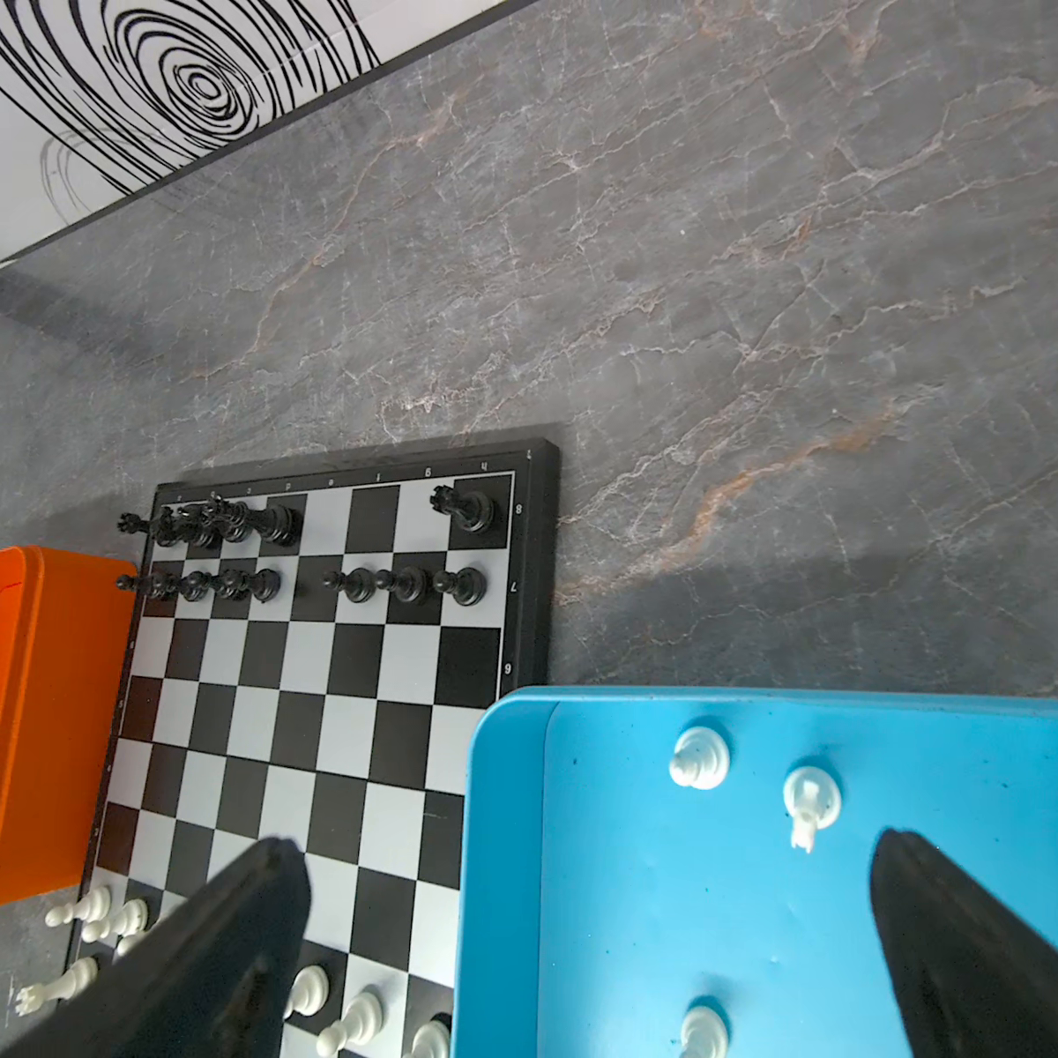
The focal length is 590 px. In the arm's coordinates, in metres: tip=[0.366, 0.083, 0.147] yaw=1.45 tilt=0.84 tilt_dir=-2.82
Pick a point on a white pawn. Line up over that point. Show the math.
White pawn: at (367, 1008)
Going straight down, the gripper lands at: (742, 772)
Error right in the image ≈ -0.149 m
Error up in the image ≈ -0.085 m
Image right, in the arm's axes = (cos(yaw), sin(yaw)) = (cos(1.45), sin(1.45)) = (0.121, 0.993)
Image up, in the arm's axes = (-sin(yaw), cos(yaw)) = (-0.993, 0.121)
Move = error right × image right + error up × image up = -0.149 × (0.121, 0.993) + (-0.085) × (-0.993, 0.121) = (0.066, -0.158) m
Target = tip + move = (0.366, 0.083) + (0.066, -0.158) = (0.432, -0.075) m
Distance to move = √(0.066² + (-0.158)²) = 0.171 m
Lined up already (within 0.02 m)? 0.171 ≥ 0.02, so no
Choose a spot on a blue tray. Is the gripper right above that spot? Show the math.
Blue tray: at (643, 890)
Going straight down, the gripper lands at: (742, 772)
Error right in the image ≈ -0.039 m
Error up in the image ≈ -0.039 m
Image right, in the arm's axes = (cos(yaw), sin(yaw)) = (cos(1.45), sin(1.45)) = (0.121, 0.993)
Image up, in the arm's axes = (-sin(yaw), cos(yaw)) = (-0.993, 0.121)
Move = error right × image right + error up × image up = -0.039 × (0.121, 0.993) + (-0.039) × (-0.993, 0.121) = (0.034, -0.043) m
Target = tip + move = (0.366, 0.083) + (0.034, -0.043) = (0.400, 0.040) m
Distance to move = √(0.034² + (-0.043)²) = 0.055 m
Lined up (within 0.02 m)? 0.055 ≥ 0.02, so no
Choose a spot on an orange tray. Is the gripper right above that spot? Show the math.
Orange tray: at (37, 637)
Going straight down, the gripper lands at: (742, 772)
Error right in the image ≈ -0.380 m
Error up in the image ≈ 0.059 m
Image right, in the arm's axes = (cos(yaw), sin(yaw)) = (cos(1.45), sin(1.45)) = (0.121, 0.993)
Image up, in the arm's axes = (-sin(yaw), cos(yaw)) = (-0.993, 0.121)
Move = error right × image right + error up × image up = -0.380 × (0.121, 0.993) + 0.059 × (-0.993, 0.121) = (-0.105, -0.370) m
Target = tip + move = (0.366, 0.083) + (-0.105, -0.370) = (0.261, -0.287) m
Distance to move = √((-0.105)² + (-0.370)²) = 0.385 m
Lined up (within 0.02 m)? 0.385 ≥ 0.02, so no
